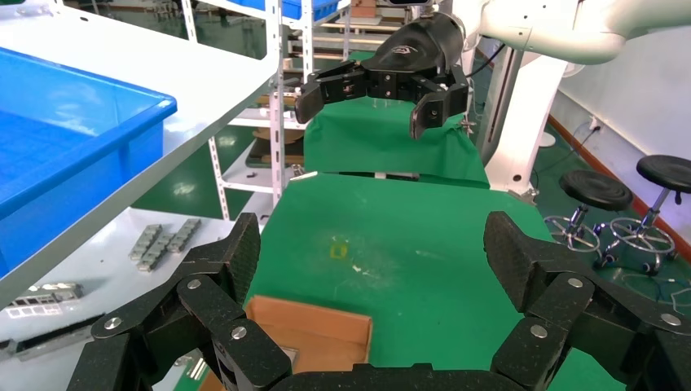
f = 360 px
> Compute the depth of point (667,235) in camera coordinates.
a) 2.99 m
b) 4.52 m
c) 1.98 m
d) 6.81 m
c
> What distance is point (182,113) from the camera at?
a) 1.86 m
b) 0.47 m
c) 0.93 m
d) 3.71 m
b
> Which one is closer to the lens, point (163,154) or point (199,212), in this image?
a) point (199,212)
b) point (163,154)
b
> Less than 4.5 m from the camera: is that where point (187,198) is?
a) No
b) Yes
b
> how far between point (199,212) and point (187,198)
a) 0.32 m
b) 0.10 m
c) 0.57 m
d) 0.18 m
d
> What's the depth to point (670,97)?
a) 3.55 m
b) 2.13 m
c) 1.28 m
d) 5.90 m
b
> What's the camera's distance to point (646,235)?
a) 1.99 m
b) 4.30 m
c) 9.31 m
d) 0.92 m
a
